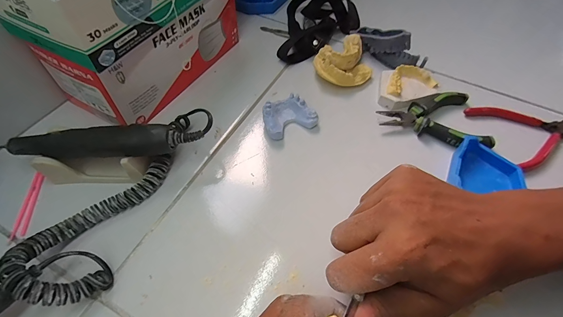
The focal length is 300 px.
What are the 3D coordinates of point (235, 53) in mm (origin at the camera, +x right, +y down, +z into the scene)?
(-63, -144, 405)

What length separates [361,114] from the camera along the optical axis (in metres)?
0.348

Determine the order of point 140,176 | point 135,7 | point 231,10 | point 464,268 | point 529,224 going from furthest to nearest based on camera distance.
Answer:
point 231,10, point 140,176, point 135,7, point 529,224, point 464,268

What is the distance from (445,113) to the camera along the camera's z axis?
1.141 feet

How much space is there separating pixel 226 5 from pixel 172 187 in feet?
0.740

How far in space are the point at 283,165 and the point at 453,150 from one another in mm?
179

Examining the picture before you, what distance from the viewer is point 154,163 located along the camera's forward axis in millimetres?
281

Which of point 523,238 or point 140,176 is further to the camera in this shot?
point 140,176

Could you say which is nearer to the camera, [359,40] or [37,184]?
[37,184]

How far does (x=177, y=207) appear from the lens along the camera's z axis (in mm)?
274

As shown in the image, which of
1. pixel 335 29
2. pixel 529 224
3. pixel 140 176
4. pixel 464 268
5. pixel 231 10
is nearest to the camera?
pixel 464 268

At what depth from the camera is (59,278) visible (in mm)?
233

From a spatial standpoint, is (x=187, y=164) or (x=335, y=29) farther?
(x=335, y=29)

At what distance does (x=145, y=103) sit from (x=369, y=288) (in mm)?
271

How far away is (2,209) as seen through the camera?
0.877 ft

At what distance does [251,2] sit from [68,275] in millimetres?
404

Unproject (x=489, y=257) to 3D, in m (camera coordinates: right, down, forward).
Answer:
(0.127, 0.061, 0.181)

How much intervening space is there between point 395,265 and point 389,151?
0.169m

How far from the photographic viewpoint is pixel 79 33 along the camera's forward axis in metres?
0.214

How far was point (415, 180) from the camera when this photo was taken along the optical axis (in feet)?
0.695

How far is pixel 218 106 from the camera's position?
1.127 feet

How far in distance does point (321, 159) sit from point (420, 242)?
15.7cm

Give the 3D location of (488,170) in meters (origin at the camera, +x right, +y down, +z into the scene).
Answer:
(0.210, 0.012, 0.299)
